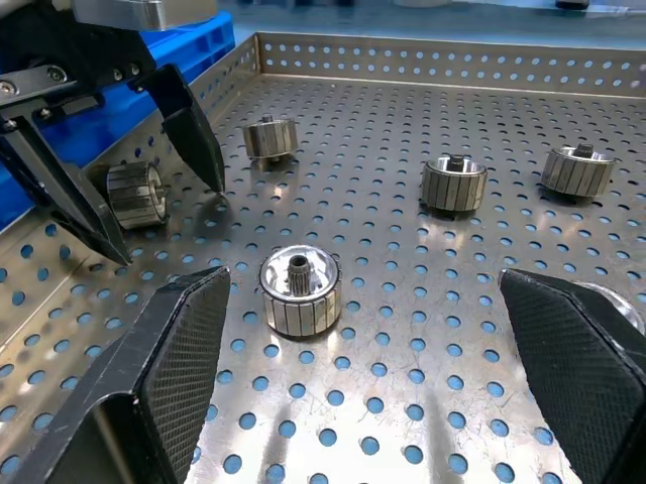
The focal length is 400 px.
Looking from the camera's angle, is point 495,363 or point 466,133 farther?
point 466,133

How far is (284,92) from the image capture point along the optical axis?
1.294 feet

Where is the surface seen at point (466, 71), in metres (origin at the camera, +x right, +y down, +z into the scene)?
(0.152, -0.172, 0.390)

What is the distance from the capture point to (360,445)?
0.142 metres

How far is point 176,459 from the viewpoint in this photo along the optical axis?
0.217 feet

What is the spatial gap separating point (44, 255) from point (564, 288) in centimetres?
21.9

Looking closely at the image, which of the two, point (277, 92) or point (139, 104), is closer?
point (139, 104)

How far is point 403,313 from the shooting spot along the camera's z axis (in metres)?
0.186

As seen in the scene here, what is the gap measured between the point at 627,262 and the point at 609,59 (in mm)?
268

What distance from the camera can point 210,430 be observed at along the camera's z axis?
147 millimetres

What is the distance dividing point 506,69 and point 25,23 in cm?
38.8

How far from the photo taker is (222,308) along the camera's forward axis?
97 millimetres

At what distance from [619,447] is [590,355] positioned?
1.4 centimetres

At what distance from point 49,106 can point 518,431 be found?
224 mm

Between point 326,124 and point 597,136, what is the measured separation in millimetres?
219

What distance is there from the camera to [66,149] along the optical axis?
0.223m

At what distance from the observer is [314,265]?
178 mm

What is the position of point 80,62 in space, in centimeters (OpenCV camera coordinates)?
(-9.7, -7.5, 16.1)

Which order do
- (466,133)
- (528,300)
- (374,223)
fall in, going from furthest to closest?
(466,133) → (374,223) → (528,300)

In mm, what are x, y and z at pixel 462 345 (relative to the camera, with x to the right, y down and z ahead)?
(65, 45, 172)

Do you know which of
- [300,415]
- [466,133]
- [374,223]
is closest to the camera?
[300,415]

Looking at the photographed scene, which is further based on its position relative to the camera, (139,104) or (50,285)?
(139,104)

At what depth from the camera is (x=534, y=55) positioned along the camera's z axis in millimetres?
375
